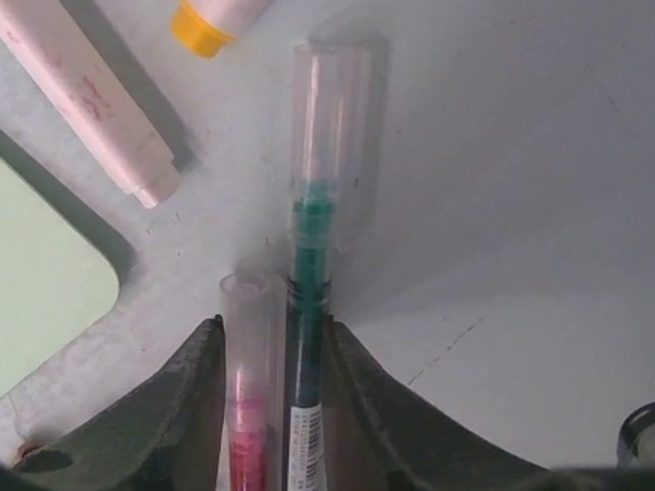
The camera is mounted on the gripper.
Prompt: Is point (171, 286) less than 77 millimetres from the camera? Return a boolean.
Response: false

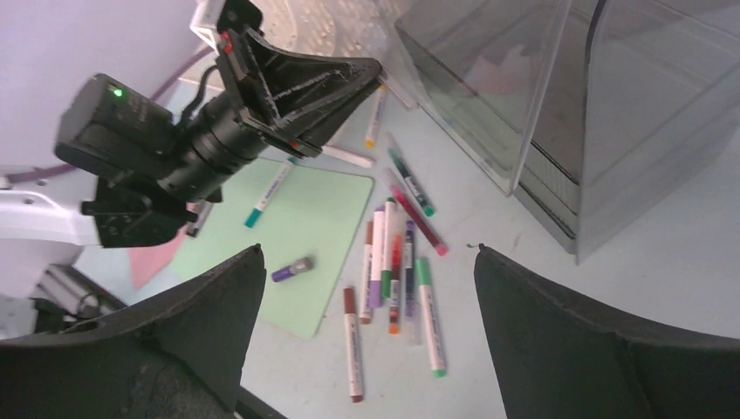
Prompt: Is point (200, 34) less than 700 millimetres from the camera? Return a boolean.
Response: true

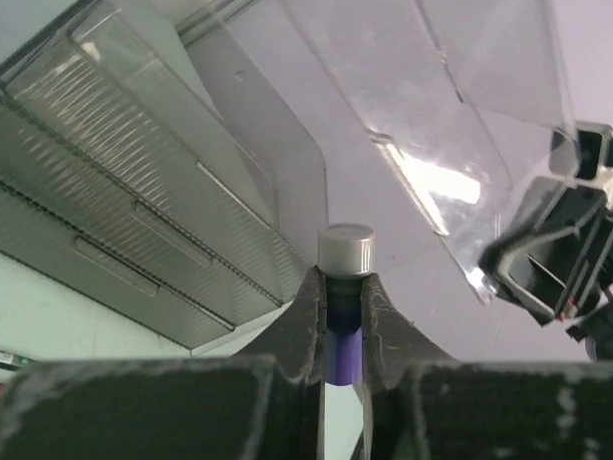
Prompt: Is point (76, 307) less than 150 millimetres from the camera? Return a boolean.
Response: false

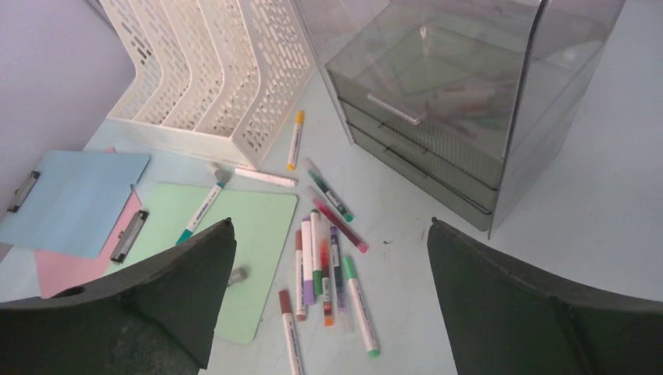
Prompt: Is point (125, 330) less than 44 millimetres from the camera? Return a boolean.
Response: false

